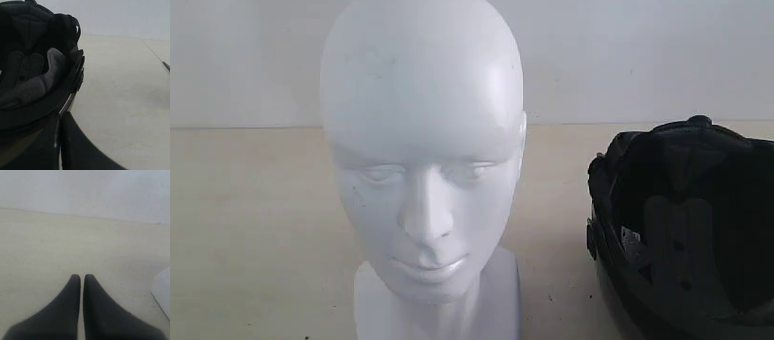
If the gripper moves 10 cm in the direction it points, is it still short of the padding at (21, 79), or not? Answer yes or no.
yes

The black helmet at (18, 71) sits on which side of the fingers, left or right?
left

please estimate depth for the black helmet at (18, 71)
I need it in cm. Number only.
36.5

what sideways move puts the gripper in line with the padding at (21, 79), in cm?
left 8.2

